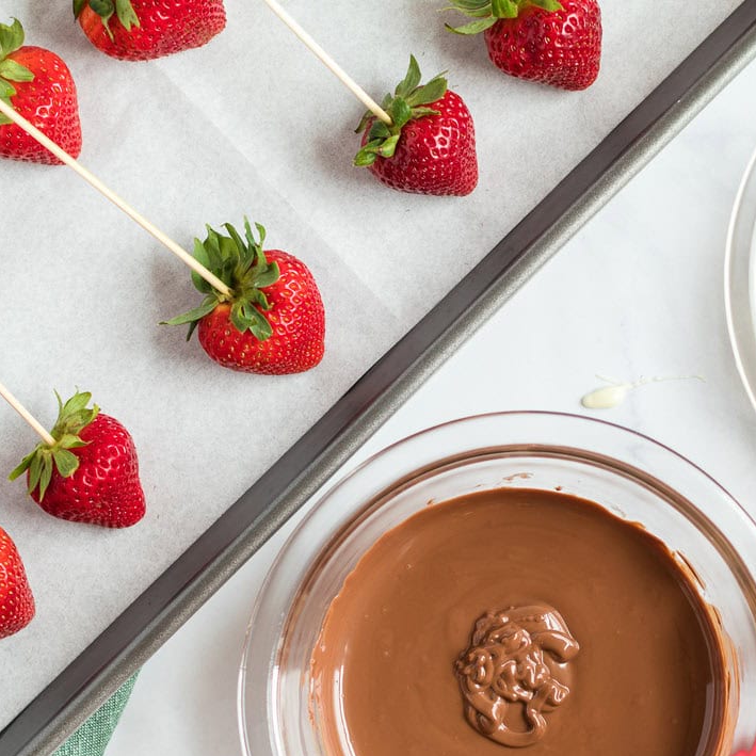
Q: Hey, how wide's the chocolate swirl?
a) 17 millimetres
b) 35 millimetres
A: b) 35 millimetres
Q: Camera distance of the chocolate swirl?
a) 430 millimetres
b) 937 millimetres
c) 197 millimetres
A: a) 430 millimetres
